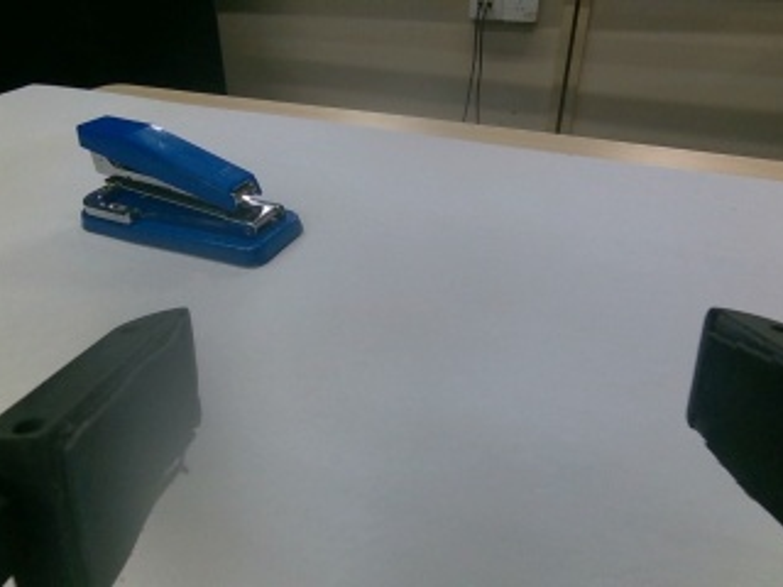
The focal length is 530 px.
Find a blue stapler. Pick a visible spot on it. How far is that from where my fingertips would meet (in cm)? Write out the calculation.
Where the fingertips would meet: at (435, 323), depth ≈ 11.2 cm
Blue stapler: at (174, 201), depth ≈ 29.4 cm
Ahead = object depth - fingertip depth = 29.4 - 11.2 = 18.2 cm
Right of the fingertips ≈ -13.0 cm
Down from the fingertips ≈ -5.7 cm
Total distance = √(ahead² + right² + down²) = √(18.2² + (-13.0)² + (-5.7)²) = 23.1 cm
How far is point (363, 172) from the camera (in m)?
0.374
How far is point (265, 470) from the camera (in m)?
0.177
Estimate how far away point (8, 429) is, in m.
0.058
